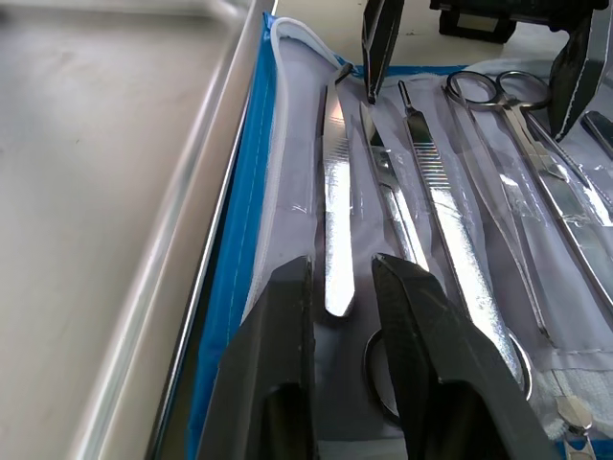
the point at (x=401, y=181) depth estimate - 13.1cm
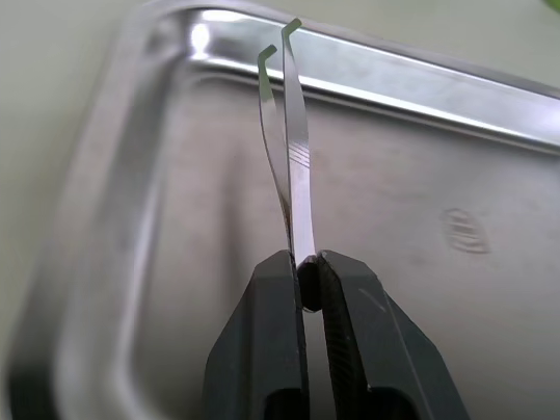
the point at (x=183, y=293) depth estimate - 13.1cm
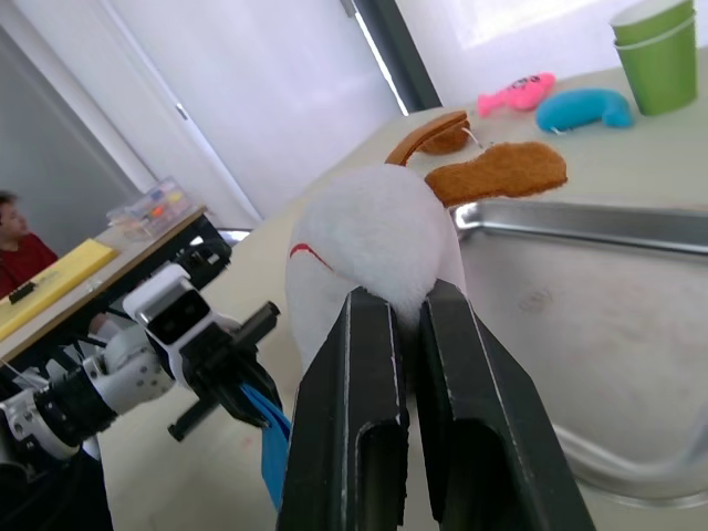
the point at (x=18, y=472) depth estimate - 33.6cm
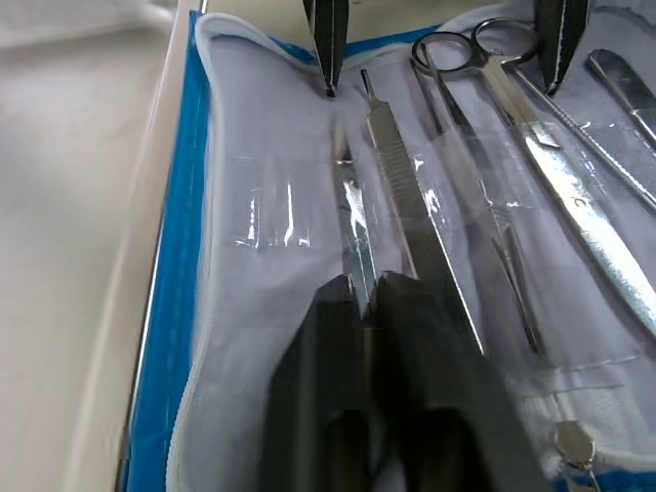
the point at (x=62, y=408) depth estimate - 11.0cm
